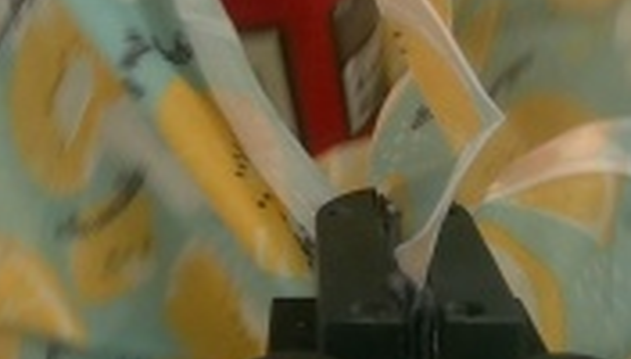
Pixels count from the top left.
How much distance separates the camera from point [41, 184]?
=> 7.1 inches.
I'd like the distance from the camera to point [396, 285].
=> 3.3 inches.
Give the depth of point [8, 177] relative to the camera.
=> 7.2 inches.
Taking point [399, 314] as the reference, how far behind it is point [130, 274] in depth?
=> 3.9 inches.
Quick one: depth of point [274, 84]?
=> 8.3 inches.
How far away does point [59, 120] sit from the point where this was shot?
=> 7.1 inches.
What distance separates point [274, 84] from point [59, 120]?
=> 2.3 inches.
